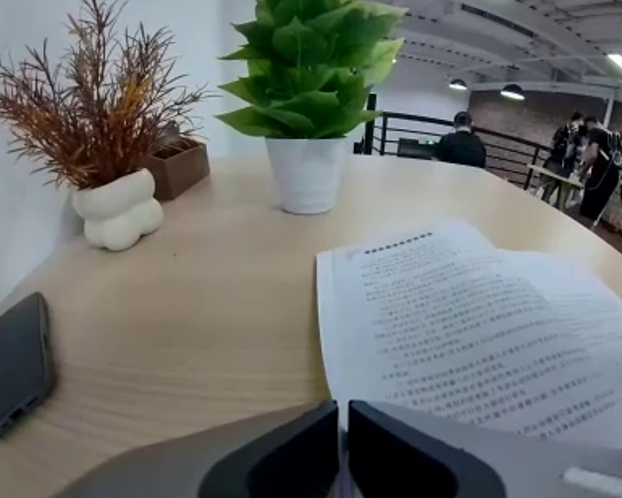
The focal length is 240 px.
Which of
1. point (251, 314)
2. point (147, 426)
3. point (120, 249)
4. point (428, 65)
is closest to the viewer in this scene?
point (147, 426)

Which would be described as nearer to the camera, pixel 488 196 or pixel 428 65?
pixel 488 196

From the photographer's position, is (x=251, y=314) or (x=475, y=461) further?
(x=251, y=314)

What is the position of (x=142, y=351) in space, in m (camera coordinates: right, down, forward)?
(-0.118, 0.067, 0.142)

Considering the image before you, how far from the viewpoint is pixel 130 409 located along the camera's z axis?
0.106 metres

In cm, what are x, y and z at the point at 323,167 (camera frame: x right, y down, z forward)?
(1.4, -9.9, 28.9)

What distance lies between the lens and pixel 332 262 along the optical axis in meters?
0.219

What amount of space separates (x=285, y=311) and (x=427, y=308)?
0.099m

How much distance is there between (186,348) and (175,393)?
3.3 centimetres

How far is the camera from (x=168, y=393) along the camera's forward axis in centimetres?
11.7

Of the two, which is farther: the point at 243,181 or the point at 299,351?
the point at 243,181

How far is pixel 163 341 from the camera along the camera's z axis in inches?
5.88

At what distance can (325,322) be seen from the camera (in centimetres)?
15.6

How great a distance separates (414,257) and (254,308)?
0.427 ft

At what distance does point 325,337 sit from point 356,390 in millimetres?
40

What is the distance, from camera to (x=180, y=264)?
0.233 metres

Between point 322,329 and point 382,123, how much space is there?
4.090 m

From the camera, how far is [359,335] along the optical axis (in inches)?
5.51

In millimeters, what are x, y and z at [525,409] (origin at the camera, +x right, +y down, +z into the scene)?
(114, 83, 82)

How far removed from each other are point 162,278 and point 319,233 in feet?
0.552

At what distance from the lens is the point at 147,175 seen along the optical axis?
0.903 ft

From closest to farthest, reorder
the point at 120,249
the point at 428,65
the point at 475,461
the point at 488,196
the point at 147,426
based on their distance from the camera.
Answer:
the point at 475,461, the point at 147,426, the point at 120,249, the point at 488,196, the point at 428,65

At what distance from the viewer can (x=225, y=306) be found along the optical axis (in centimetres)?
17.9
